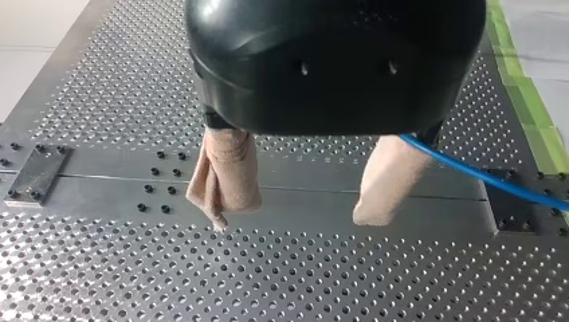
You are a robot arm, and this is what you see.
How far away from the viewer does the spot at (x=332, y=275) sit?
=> Roughly 46.7 centimetres from the viewpoint.
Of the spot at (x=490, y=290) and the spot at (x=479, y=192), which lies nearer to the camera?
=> The spot at (x=490, y=290) sits closer.
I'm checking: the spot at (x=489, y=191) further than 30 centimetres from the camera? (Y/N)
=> Y
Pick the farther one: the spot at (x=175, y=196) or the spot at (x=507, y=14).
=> The spot at (x=507, y=14) is the more distant one.
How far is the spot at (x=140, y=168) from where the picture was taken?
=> Its depth is about 56.5 centimetres.
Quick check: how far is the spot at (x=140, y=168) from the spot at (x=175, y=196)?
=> roughly 7.4 centimetres
